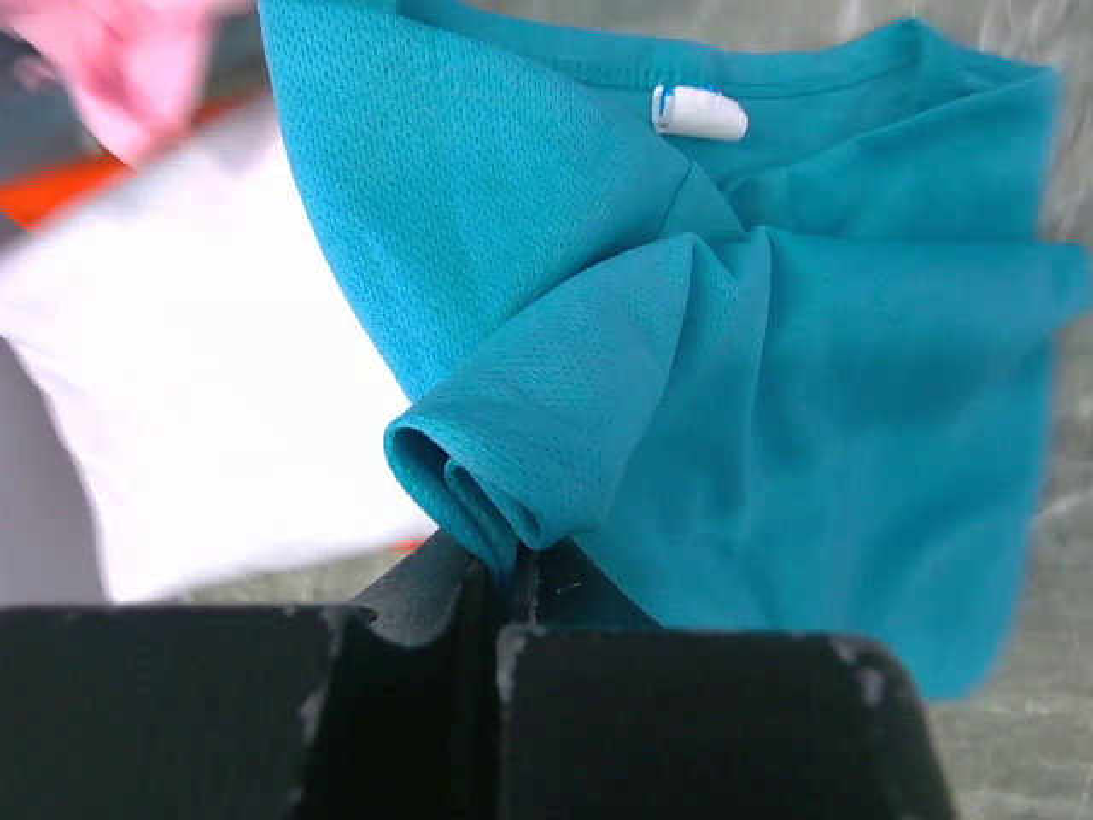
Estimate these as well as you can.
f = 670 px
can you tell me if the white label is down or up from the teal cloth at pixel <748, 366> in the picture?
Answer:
up
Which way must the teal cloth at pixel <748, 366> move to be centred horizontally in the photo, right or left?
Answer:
left
